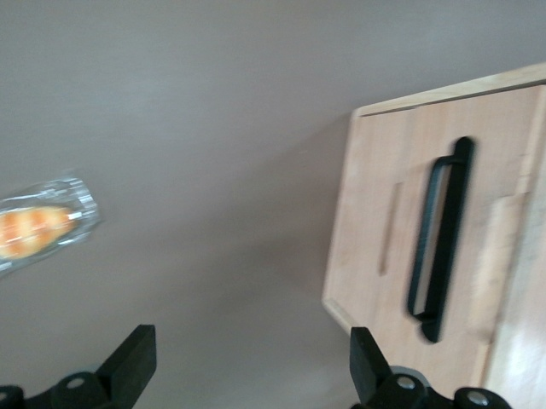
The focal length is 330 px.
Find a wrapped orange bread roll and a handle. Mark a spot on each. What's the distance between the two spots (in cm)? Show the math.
Wrapped orange bread roll: pixel (37, 226), depth ~ 40.0 cm
Handle: pixel (440, 242), depth ~ 30.9 cm
Offset across the image ~ 44.4 cm
Depth offset = 40.0 - 30.9 = 9.1 cm
Straight-line distance = sqrt(offset across the image**2 + depth offset**2) = sqrt(44.4**2 + 9.1**2) = 45.3 cm
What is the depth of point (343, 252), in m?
0.521
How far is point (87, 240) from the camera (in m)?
0.444
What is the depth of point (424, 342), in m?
0.333
